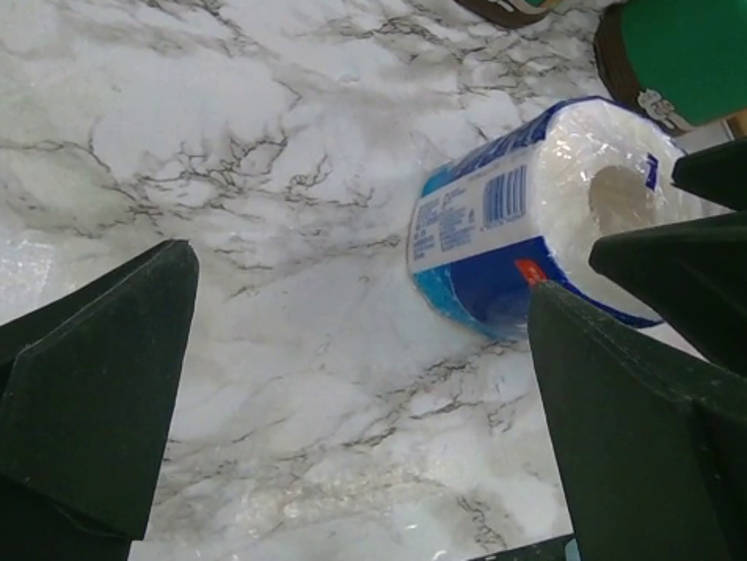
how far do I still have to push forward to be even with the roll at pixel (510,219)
Around 8.6 centimeters
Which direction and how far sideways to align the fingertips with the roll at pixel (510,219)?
6.2 centimeters right
